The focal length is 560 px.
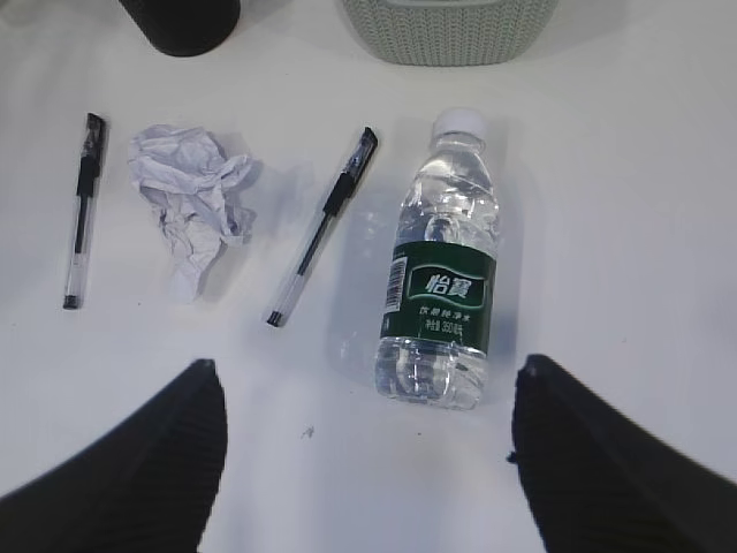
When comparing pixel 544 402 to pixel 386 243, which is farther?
pixel 386 243

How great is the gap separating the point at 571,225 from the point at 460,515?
0.607 feet

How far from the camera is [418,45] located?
1.232 feet

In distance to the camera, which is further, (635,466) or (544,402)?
(544,402)

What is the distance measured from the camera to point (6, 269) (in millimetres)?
406

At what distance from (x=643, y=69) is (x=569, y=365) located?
20.7 centimetres

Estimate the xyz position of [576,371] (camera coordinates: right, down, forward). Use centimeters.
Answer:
(11.9, 6.7, 32.9)

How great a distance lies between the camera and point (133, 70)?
1.462 ft

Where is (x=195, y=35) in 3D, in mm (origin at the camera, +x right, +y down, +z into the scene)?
(-131, -164, 424)

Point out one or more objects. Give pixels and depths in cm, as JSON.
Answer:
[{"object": "paper ball", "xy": [190, 202], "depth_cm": 35.3}, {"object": "bottle", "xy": [443, 294], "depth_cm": 29.6}]

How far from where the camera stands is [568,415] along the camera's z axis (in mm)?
92

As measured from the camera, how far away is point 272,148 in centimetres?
40.6

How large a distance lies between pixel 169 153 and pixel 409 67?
178 millimetres

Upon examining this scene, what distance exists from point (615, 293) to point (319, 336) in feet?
0.597

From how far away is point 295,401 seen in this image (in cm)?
34.8

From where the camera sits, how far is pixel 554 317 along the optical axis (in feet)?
1.117

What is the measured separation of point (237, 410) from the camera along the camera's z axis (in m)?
0.351
